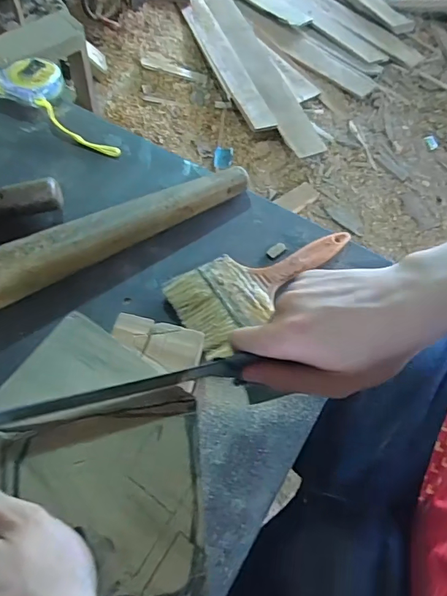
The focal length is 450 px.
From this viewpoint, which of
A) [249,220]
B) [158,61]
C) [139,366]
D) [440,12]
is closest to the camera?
[139,366]

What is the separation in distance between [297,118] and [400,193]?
0.487 metres

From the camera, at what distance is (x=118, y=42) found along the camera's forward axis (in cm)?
177.1

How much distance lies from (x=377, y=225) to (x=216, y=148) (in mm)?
633

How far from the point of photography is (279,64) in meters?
1.829

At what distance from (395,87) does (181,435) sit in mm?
1979

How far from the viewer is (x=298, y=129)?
65.26 inches

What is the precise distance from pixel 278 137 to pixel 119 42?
78.8 centimetres

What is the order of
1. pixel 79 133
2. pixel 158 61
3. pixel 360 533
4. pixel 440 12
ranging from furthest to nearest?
pixel 440 12 → pixel 158 61 → pixel 79 133 → pixel 360 533

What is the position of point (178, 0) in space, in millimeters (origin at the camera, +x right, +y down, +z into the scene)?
(-207, -1358, 1955)

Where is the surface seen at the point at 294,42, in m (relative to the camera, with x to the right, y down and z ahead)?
(0.319, -1.147, 1.946)

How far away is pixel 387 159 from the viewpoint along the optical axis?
1.628m

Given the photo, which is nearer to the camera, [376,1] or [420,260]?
[420,260]

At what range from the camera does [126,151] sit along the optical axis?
50.4 centimetres

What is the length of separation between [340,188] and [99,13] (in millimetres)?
1255

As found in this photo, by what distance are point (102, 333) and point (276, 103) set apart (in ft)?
5.295

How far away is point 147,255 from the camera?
43.6 centimetres

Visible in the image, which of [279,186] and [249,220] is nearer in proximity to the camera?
[249,220]

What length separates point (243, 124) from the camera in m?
1.674

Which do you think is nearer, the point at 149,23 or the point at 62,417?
the point at 62,417

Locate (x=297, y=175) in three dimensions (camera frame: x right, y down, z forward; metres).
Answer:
(0.262, -0.438, 1.575)

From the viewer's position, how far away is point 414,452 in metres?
0.381

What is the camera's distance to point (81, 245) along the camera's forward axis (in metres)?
0.393
